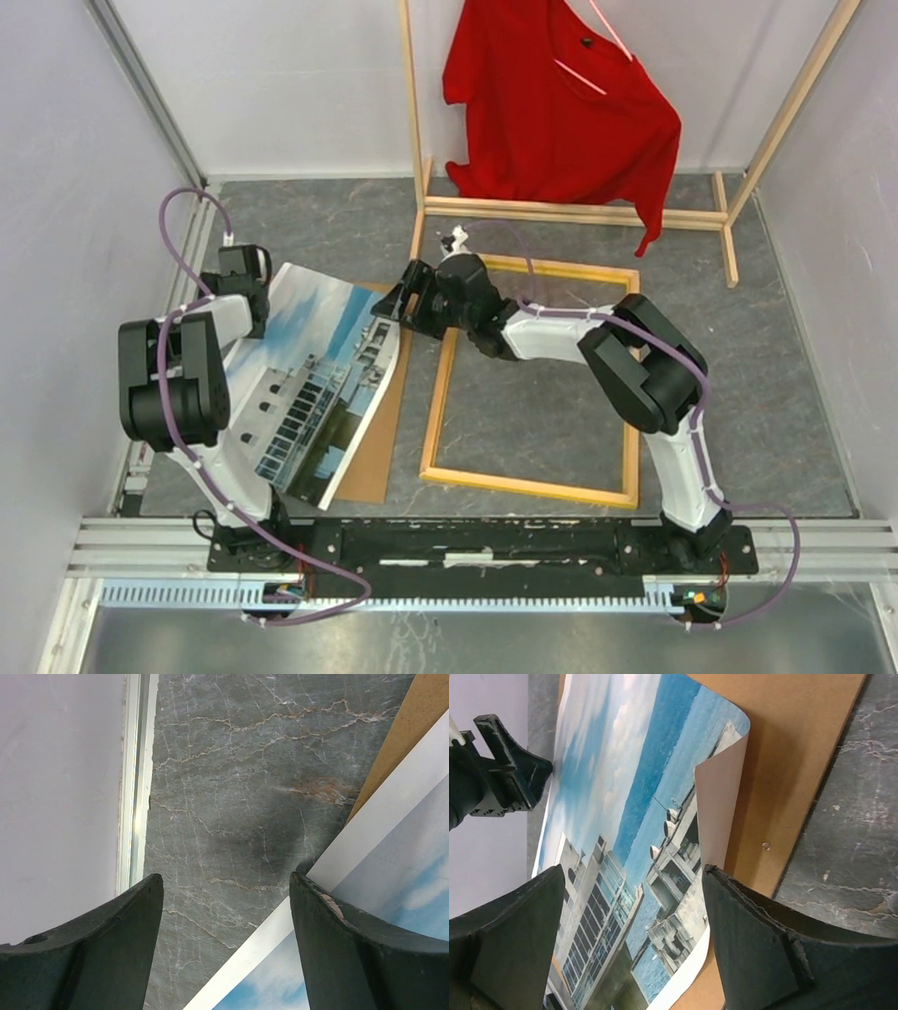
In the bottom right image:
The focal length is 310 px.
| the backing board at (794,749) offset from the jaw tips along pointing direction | 4.7 centimetres |
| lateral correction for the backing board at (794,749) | right |
